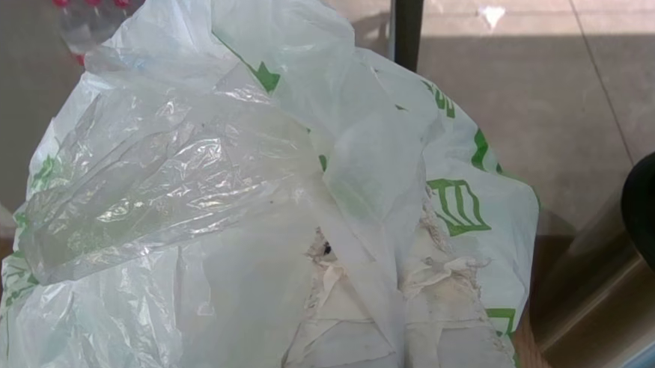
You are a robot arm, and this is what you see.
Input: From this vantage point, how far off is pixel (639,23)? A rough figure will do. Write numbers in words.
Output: one thousand one hundred fifty-three millimetres
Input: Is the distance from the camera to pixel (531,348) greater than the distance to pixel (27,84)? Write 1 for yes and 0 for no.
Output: 0
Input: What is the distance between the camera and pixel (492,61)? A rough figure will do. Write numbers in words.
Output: one thousand ninety-three millimetres
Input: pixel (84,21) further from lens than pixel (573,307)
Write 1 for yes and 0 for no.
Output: 1
